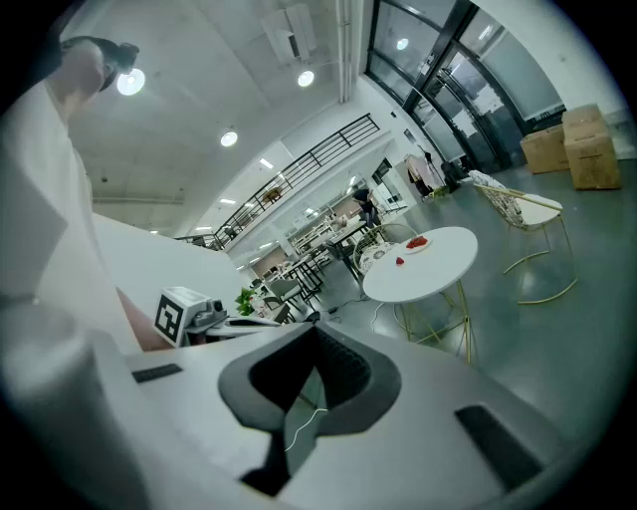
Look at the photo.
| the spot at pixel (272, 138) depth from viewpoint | 174 in. |
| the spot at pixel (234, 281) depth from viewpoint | 137 in. |
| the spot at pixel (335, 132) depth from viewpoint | 178 in. |
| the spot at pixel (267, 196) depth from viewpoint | 207 in. |
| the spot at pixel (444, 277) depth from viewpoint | 14 in. |
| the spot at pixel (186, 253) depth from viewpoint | 104 in. |
